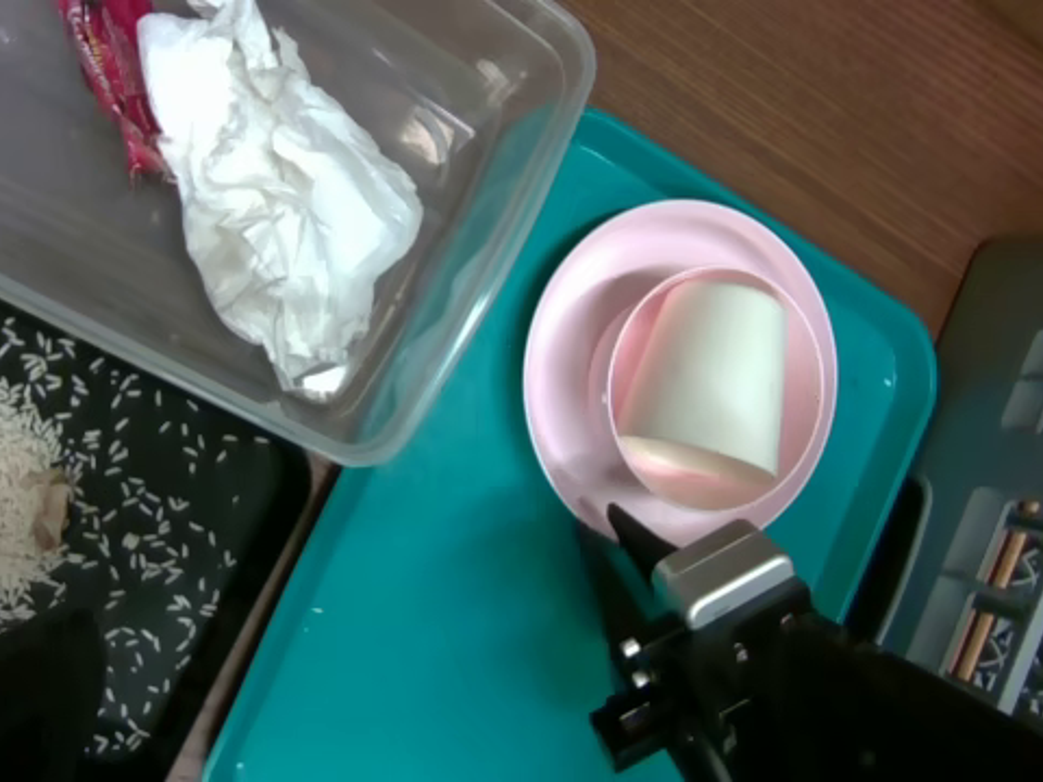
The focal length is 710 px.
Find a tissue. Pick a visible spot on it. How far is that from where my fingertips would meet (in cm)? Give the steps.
Where the fingertips would meet: at (437, 643), depth ≈ 9.5 cm
Tissue: at (298, 203), depth ≈ 30.0 cm
Ahead = object depth − fingertip depth = 30.0 − 9.5 = 20.5 cm
Right of the fingertips ≈ -6.1 cm
Down from the fingertips ≈ -11.5 cm
Distance = √(ahead² + right² + down²) = √(20.5² + (-6.1)² + (-11.5)²) = 24.3 cm
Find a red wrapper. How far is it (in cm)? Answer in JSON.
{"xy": [120, 94], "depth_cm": 27.8}
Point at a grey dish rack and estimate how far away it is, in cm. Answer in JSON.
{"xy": [1013, 609], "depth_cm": 34.7}
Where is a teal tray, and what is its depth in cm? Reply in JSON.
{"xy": [429, 674], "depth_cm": 36.2}
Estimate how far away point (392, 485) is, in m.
0.353
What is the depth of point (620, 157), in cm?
37.1
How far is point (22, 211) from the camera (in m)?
0.305
